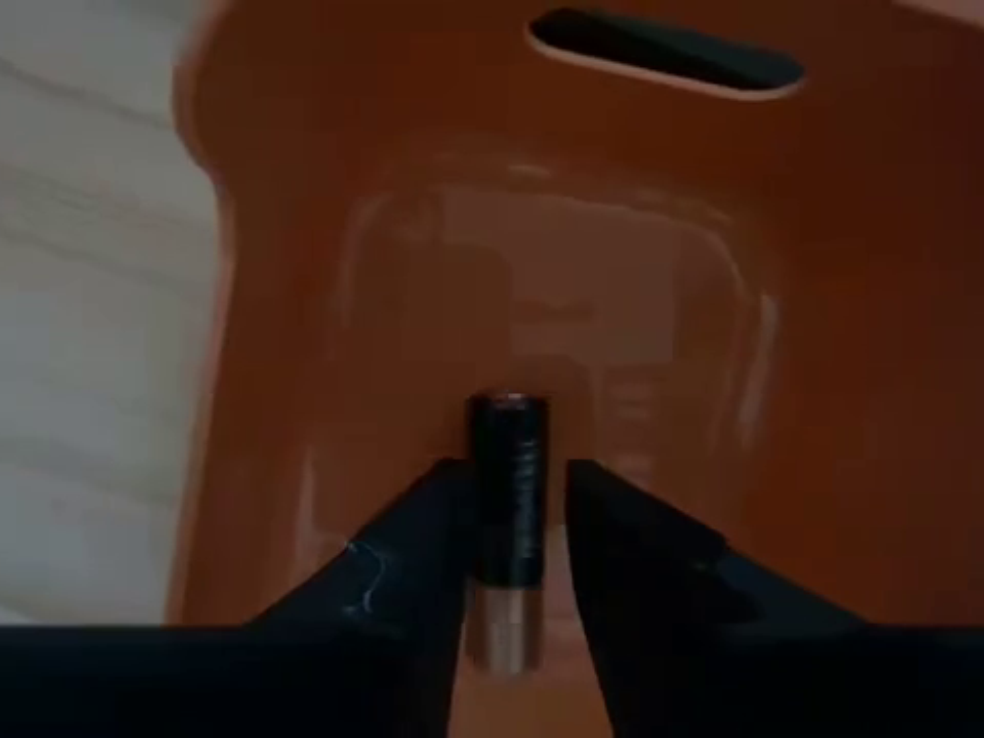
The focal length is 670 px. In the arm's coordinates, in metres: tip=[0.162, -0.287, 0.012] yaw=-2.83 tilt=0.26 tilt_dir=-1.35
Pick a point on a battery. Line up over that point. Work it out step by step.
Battery: pixel (507, 493)
Where the gripper would land: (513, 486)
Error right in the picture ≈ -0.001 m
Error up in the picture ≈ -0.001 m
Picture right, in the arm's axes = (cos(yaw), sin(yaw)) = (cos(-2.83), sin(-2.83)) = (-0.952, -0.307)
Picture up, in the arm's axes = (-sin(yaw), cos(yaw)) = (0.307, -0.952)
Move = error right × picture right + error up × picture up = -0.001 × (-0.952, -0.307) + (-0.001) × (0.307, -0.952) = (0.001, 0.001) m
New position = tip + move = (0.162, -0.287) + (0.001, 0.001) = (0.163, -0.286) m
Length of the move = √(0.001² + 0.001²) = 0.001 m
Lined up already (within 0.02 m)? 0.001 < 0.02, so yes
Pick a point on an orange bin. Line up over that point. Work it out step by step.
Orange bin: pixel (935, 308)
Where the gripper would land: (513, 486)
Error right in the picture ≈ 0.058 m
Error up in the picture ≈ 0.029 m
Picture right, in the arm's axes = (cos(yaw), sin(yaw)) = (cos(-2.83), sin(-2.83)) = (-0.952, -0.307)
Picture up, in the arm's axes = (-sin(yaw), cos(yaw)) = (0.307, -0.952)
Move = error right × picture right + error up × picture up = 0.058 × (-0.952, -0.307) + 0.029 × (0.307, -0.952) = (-0.046, -0.045) m
New position = tip + move = (0.162, -0.287) + (-0.046, -0.045) = (0.116, -0.332) m
Length of the move = √((-0.046)² + (-0.045)²) = 0.064 m
Lined up already (within 0.02 m)? 0.064 ≥ 0.02, so no
